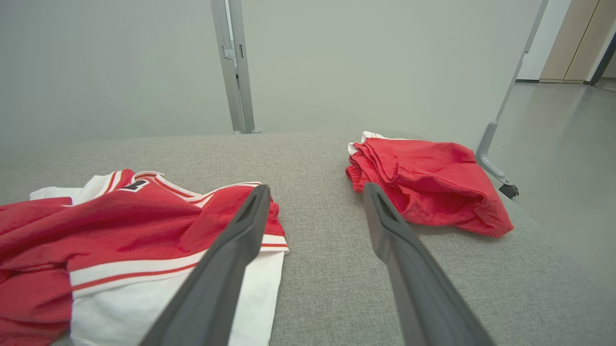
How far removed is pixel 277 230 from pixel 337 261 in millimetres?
65

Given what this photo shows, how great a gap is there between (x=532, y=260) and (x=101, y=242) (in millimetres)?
390

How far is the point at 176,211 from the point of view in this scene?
0.194m

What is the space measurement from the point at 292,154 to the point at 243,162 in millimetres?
77

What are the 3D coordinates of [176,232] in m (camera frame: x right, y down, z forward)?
(-0.108, 0.050, 0.193)

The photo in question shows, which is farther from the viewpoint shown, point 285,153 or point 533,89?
point 533,89

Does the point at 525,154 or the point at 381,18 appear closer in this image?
the point at 381,18

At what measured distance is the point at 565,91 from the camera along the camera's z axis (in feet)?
8.177

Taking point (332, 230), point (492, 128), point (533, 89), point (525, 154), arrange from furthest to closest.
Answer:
point (533, 89) → point (525, 154) → point (492, 128) → point (332, 230)

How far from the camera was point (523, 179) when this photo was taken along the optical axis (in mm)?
1187

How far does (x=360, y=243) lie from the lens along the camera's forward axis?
0.241 metres

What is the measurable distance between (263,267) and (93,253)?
0.124m

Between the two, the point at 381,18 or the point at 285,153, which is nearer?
the point at 285,153

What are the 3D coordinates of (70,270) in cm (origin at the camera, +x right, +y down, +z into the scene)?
(-16.0, 6.7, 15.2)

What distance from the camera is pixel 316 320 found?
0.185m

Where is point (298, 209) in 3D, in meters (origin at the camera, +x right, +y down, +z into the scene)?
(-0.011, 0.044, 0.276)

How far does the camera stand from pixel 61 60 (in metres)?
0.569

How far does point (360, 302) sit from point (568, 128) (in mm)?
2508

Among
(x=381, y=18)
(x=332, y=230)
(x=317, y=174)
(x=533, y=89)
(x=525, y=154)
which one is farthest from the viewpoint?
(x=533, y=89)

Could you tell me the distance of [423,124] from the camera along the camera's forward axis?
0.869 metres

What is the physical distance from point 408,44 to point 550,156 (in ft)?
4.543

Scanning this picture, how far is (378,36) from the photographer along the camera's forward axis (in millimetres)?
682

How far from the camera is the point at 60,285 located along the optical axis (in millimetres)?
151
